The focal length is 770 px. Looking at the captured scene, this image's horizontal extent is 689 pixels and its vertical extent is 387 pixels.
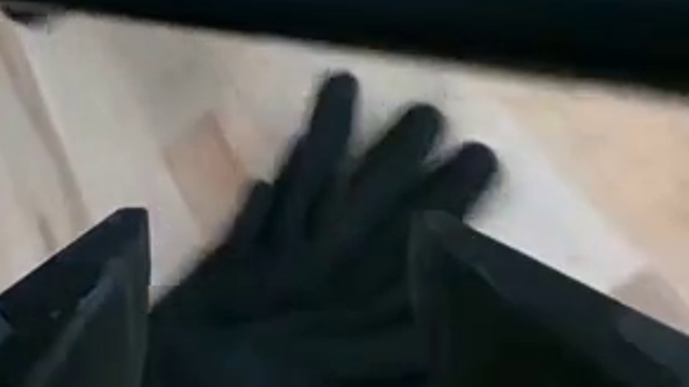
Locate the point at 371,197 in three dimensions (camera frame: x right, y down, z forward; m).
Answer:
(0.009, 0.001, 0.297)

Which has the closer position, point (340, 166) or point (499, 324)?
point (499, 324)

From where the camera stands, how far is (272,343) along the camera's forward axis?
10.67 inches

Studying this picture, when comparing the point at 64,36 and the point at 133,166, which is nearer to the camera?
the point at 133,166

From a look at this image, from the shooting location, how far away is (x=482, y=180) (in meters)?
0.293

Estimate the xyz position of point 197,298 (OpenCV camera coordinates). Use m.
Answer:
(-0.056, 0.039, 0.288)

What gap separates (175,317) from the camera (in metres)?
0.284

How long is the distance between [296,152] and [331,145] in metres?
0.015

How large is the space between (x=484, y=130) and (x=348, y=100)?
54 millimetres

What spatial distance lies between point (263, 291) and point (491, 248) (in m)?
0.197

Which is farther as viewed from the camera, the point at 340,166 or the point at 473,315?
the point at 340,166

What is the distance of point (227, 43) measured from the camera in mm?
361

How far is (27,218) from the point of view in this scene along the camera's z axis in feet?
1.197

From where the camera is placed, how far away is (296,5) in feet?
0.224

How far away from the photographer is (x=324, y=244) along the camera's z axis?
0.295 metres

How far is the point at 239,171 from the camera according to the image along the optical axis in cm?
33.7

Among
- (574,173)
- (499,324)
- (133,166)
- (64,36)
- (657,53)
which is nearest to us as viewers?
(657,53)

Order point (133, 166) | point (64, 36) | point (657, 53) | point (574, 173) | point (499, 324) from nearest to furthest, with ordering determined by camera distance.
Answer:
point (657, 53) < point (499, 324) < point (574, 173) < point (133, 166) < point (64, 36)

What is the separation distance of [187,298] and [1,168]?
0.526 ft

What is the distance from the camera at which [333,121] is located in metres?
0.307

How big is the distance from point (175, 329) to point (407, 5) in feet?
0.767

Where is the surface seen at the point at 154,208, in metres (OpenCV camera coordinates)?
(-0.088, 0.007, 0.344)
